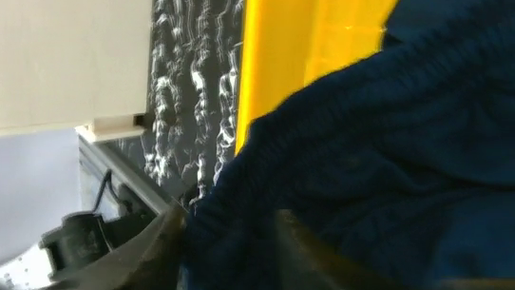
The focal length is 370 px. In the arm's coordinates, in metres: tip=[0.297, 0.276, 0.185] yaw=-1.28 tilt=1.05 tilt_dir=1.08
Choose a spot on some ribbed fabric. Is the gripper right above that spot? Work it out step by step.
Ribbed fabric: at (400, 156)
Going straight down, the gripper lands at: (227, 216)
Gap right in the image ≈ 0.024 m
Gap up in the image ≈ 0.017 m
Image right, in the arm's axes = (cos(yaw), sin(yaw)) = (cos(-1.28), sin(-1.28)) = (0.287, -0.958)
Image up, in the arm's axes = (-sin(yaw), cos(yaw)) = (0.958, 0.287)
Move = gap right × image right + gap up × image up = 0.024 × (0.287, -0.958) + 0.017 × (0.958, 0.287) = (0.023, -0.018) m
Target = tip + move = (0.297, 0.276) + (0.023, -0.018) = (0.320, 0.258) m
Length of the move = √(0.023² + (-0.018)²) = 0.029 m
Lined up (within 0.02 m)? 0.029 ≥ 0.02, so no
